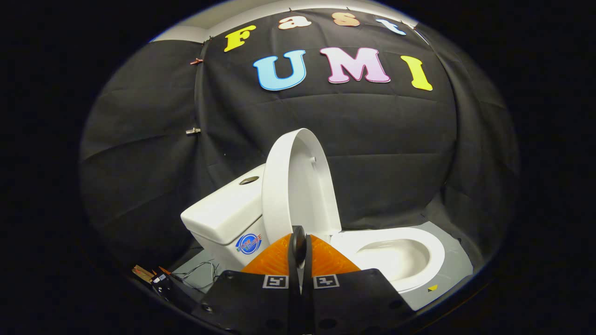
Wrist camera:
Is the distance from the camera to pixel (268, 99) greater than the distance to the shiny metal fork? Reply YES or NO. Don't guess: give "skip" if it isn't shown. skip
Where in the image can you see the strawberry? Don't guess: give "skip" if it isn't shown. skip
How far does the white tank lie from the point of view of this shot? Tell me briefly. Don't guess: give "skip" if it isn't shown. Approximately 18.7 centimeters.
